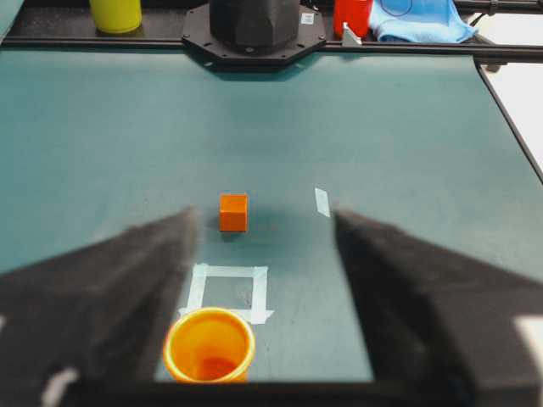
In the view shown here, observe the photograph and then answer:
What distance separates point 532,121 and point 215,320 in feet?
1.731

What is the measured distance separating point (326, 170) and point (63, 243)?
28.0cm

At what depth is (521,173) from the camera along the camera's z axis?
59.8cm

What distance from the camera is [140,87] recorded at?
2.384 feet

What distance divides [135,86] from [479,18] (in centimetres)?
59.6

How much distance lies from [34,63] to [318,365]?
24.30 inches

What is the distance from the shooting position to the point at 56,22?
2.892 feet

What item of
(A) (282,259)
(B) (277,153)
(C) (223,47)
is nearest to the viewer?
(A) (282,259)

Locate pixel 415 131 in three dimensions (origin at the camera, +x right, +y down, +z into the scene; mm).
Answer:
(187, -82, 656)

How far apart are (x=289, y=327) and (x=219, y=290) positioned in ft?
0.226

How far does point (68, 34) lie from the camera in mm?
845

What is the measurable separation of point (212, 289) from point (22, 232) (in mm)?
192

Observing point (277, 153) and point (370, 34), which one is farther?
point (370, 34)

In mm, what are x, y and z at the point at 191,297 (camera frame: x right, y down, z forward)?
(-59, 81, 449)

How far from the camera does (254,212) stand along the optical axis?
1.755 feet

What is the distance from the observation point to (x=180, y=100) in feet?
2.302

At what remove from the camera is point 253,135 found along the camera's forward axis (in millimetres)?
641

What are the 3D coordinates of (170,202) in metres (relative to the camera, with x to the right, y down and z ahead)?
(-0.091, 0.003, 0.544)

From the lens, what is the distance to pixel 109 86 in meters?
0.727

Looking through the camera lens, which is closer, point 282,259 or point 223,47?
point 282,259

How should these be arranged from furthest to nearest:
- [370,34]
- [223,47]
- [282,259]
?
[370,34]
[223,47]
[282,259]

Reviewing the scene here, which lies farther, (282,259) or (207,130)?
(207,130)

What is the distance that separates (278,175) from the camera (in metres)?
0.582
